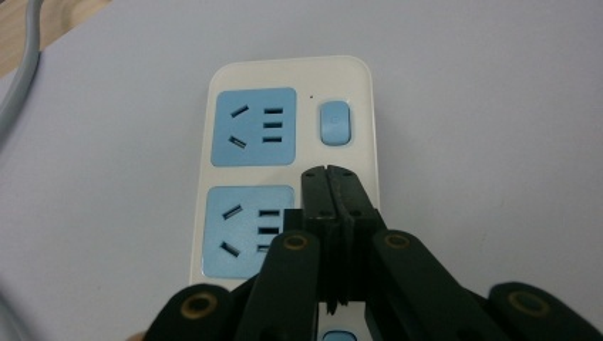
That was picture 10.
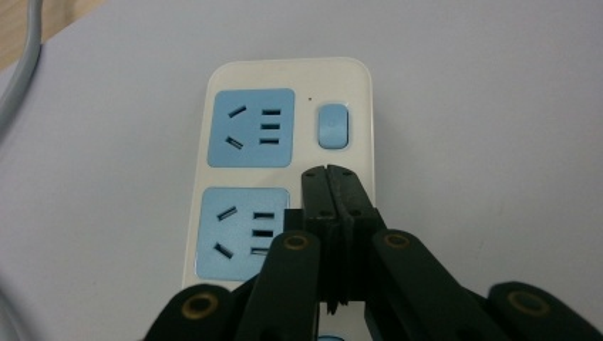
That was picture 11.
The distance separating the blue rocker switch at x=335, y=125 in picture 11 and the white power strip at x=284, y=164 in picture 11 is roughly 2.4 cm.
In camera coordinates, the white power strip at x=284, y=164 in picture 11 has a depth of 11.8 cm.
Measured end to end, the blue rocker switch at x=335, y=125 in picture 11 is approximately 1.8 cm.
